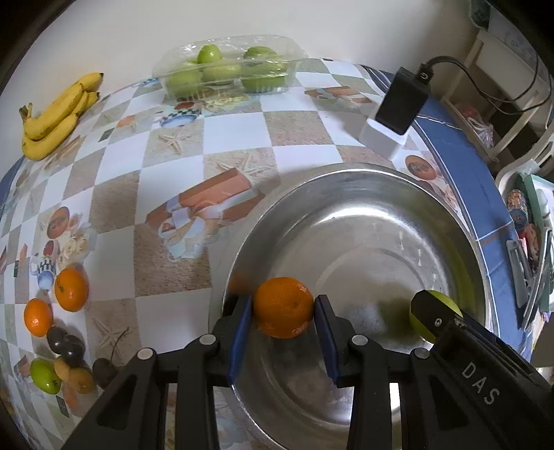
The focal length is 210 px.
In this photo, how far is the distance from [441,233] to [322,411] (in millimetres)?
181

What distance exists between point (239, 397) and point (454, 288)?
19.8 cm

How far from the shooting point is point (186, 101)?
21.1 centimetres

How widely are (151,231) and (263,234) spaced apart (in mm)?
96

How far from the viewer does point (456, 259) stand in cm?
14.7

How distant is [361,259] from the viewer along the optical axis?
0.522ft

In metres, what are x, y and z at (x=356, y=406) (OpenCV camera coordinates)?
(0.023, 0.050, 0.048)

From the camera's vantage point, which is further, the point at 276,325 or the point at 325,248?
the point at 325,248

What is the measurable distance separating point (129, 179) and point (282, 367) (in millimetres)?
214

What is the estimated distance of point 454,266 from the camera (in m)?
0.149

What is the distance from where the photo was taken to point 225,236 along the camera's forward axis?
6.19 inches

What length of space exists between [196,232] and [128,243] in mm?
65

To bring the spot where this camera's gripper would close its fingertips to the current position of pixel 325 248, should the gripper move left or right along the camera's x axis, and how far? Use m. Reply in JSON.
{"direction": "right", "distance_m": 0.034}

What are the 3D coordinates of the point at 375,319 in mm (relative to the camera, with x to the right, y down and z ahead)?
(72, 58, 144)

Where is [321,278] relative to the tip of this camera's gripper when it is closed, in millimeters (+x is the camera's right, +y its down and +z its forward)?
(30, -9, 21)

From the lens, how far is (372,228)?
0.547 feet

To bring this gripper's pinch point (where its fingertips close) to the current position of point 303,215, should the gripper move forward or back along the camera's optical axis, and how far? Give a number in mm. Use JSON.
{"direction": "forward", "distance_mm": 26}

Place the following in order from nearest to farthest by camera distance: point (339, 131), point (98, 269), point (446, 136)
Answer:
point (98, 269)
point (339, 131)
point (446, 136)

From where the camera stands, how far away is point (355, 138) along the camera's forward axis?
210 mm

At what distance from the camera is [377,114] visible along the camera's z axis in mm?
175

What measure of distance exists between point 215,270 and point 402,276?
149mm

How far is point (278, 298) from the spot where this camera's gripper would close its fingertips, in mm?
19

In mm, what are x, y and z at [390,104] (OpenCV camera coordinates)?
(108, -137, 155)

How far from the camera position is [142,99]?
0.709 ft

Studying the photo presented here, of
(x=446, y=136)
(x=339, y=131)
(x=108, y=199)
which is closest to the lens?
(x=108, y=199)

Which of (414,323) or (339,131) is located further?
(339,131)

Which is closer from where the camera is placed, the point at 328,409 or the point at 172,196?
the point at 328,409
